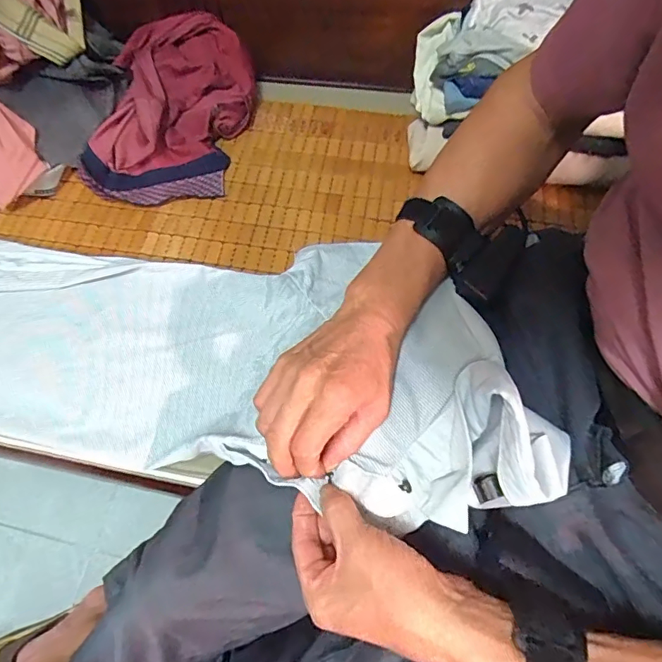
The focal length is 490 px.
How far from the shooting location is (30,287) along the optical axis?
0.535 metres

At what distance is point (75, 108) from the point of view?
60.7 cm

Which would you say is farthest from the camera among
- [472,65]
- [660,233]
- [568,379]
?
[472,65]

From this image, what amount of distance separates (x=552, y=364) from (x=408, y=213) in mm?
158

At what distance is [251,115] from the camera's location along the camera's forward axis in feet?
2.211

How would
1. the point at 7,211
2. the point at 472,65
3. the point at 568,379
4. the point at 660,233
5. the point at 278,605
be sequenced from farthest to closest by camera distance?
the point at 7,211
the point at 472,65
the point at 278,605
the point at 568,379
the point at 660,233

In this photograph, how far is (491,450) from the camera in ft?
1.066

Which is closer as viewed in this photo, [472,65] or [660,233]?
[660,233]

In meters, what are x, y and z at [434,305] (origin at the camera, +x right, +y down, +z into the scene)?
(0.083, -0.023, 0.411)

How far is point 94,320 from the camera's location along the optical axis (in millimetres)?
523

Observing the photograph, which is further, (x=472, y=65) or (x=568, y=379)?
(x=472, y=65)

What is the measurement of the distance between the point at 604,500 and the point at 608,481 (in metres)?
0.012

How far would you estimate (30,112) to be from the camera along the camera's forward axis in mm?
576

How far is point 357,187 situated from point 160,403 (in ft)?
1.194

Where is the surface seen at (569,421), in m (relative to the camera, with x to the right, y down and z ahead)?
(0.154, 0.057, 0.338)

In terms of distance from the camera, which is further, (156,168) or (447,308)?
(156,168)

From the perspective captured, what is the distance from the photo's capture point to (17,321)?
0.517m

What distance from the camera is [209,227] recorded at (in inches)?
23.38

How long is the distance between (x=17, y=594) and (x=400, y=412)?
0.787 meters

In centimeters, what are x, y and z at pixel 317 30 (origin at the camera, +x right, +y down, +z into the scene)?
(-2.1, -42.9, 67.1)

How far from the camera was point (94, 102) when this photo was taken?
0.623m

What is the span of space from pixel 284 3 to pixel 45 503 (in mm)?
893

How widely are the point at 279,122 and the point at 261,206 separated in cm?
15.9
